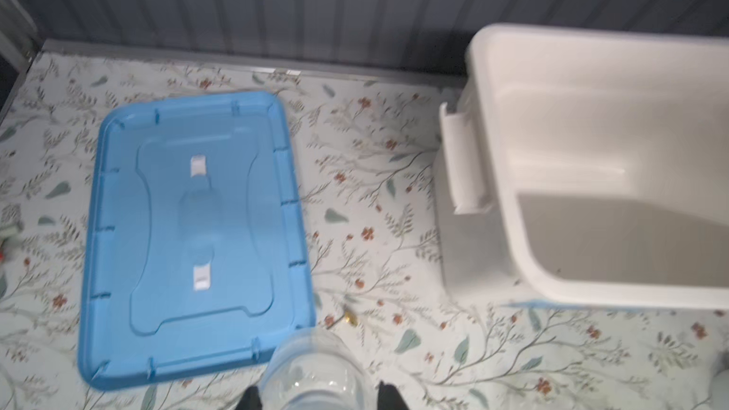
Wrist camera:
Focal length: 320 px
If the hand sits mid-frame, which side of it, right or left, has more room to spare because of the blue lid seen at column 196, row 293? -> right
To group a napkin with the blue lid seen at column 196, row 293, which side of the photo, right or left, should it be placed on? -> left
